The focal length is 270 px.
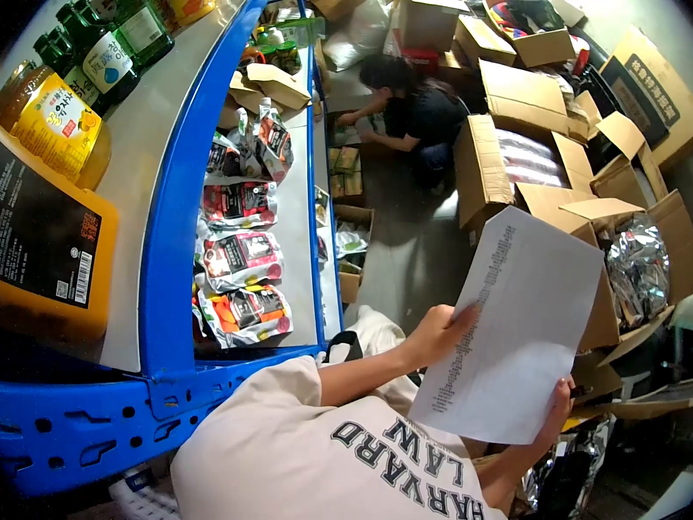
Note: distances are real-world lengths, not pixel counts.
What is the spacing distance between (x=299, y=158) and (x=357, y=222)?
0.620 m

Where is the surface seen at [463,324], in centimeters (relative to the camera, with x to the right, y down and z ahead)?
(14.1, 7.8, 29.6)

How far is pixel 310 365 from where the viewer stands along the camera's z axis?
1.064 feet

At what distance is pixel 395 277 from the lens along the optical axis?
4.443 ft

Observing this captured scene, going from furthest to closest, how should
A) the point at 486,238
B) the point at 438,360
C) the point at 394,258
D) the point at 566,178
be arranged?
the point at 394,258, the point at 566,178, the point at 438,360, the point at 486,238

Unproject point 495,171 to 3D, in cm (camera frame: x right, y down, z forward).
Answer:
(51.5, -31.0, 79.1)

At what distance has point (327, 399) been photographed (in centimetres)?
31.0

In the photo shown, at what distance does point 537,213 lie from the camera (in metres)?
0.660

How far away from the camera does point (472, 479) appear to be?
0.205 meters

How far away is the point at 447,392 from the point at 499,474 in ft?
0.644

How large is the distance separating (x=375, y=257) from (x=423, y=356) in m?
1.123

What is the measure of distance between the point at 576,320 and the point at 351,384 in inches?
12.48

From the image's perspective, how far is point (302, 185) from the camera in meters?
0.742

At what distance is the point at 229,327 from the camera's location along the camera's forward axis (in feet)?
1.641

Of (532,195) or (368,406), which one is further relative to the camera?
(532,195)

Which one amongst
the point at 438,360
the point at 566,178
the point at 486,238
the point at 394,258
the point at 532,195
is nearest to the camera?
the point at 486,238

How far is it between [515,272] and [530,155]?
37.74 inches

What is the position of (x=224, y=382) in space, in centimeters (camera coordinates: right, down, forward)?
(-10.7, 10.5, 19.7)

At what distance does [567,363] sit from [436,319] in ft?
0.692

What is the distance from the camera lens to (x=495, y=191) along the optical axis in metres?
0.776

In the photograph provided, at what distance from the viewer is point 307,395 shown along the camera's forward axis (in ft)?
0.986

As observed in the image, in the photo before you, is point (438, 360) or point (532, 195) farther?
point (532, 195)
